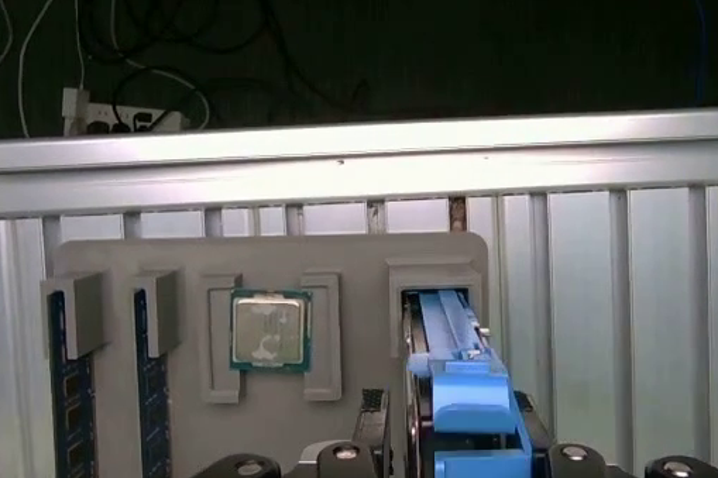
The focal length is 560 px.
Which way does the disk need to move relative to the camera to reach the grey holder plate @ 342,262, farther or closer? farther
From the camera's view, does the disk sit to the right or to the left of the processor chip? right
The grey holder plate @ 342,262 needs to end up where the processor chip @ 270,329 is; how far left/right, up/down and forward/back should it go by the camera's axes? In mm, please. left: 32 millimeters, down: 29 millimeters and back: 13 millimeters
